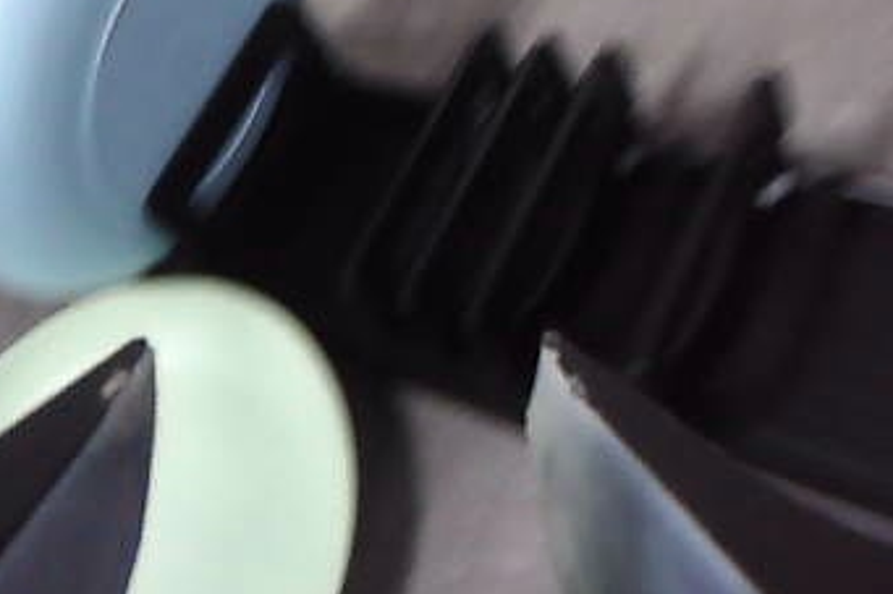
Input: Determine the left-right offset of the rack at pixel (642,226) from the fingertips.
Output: Right 103mm
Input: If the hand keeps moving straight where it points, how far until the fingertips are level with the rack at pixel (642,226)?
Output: 255mm
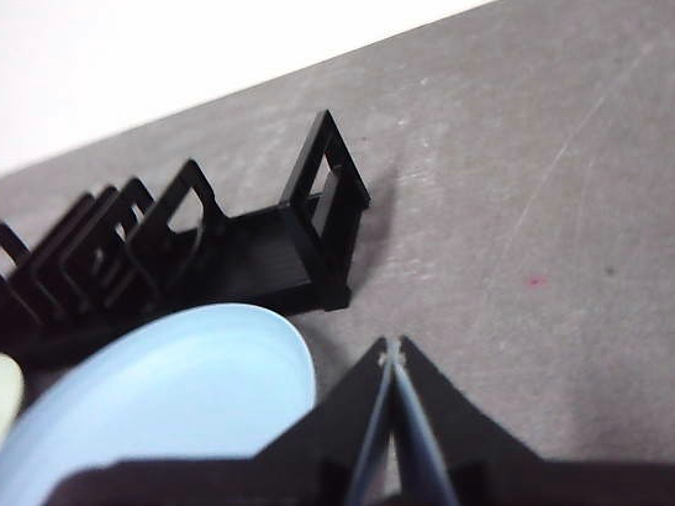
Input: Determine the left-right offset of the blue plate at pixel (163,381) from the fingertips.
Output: Left 143mm
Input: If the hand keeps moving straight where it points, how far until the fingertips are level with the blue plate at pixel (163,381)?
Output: 179mm
